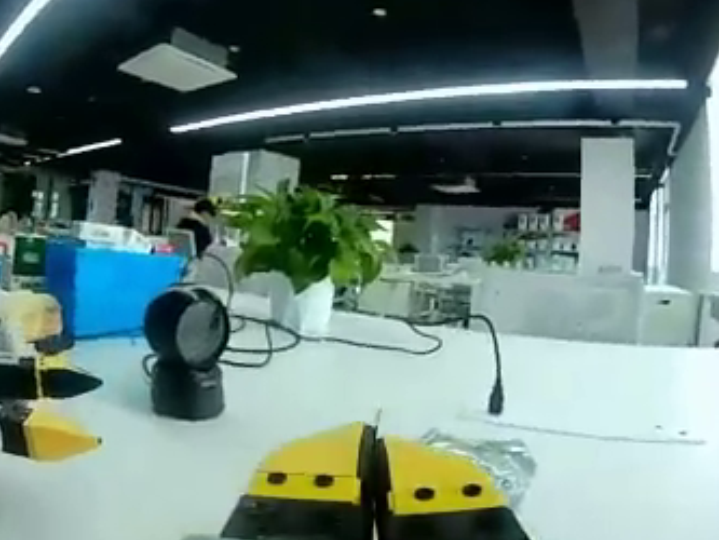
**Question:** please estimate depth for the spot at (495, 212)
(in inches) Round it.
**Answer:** 209 inches

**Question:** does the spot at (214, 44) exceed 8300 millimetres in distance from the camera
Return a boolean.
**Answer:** false

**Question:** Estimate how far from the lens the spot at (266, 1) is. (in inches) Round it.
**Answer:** 116 inches

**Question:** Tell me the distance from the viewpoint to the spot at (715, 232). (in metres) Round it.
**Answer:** 2.91 metres

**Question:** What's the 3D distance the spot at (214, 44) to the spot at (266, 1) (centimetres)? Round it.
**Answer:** 91 centimetres

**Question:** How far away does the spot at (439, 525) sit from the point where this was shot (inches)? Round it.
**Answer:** 3 inches

